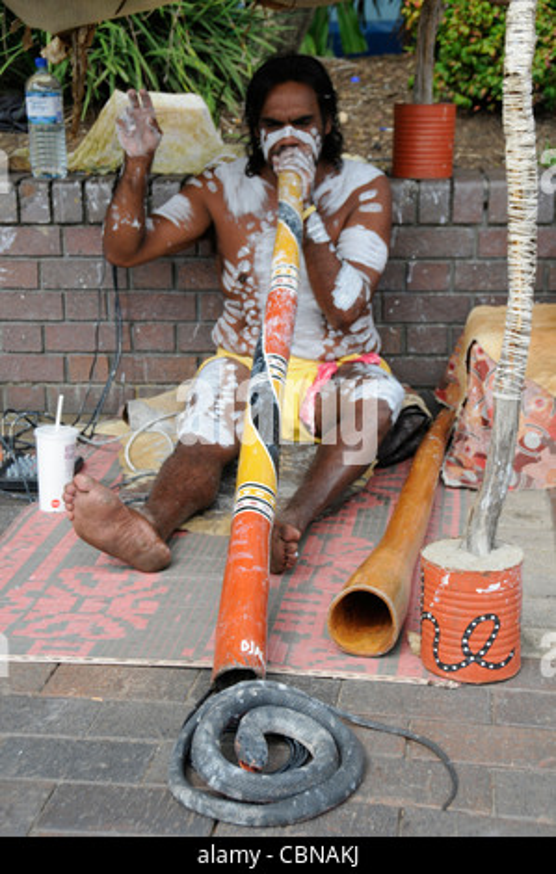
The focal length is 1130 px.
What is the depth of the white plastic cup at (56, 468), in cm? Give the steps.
Opposite edges: (56, 424), (56, 513)
Actual size ~ 27.4 cm
Apparent size = 513 - 424 = 89 px
Depth = focal length * actual size / apparent size = 1130 * 27.4 / 89 = 347.9 cm
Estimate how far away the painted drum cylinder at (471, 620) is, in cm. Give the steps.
Opposite edges: (461, 540), (461, 683)
Actual size ~ 31.6 cm
Apparent size = 683 - 540 = 143 px
Depth = focal length * actual size / apparent size = 1130 * 31.6 / 143 = 249.7 cm
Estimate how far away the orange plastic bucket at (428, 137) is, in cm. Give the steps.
Opposite edges: (423, 104), (423, 180)
Actual size ~ 28.3 cm
Apparent size = 180 - 104 = 76 px
Depth = focal length * actual size / apparent size = 1130 * 28.3 / 76 = 420.8 cm
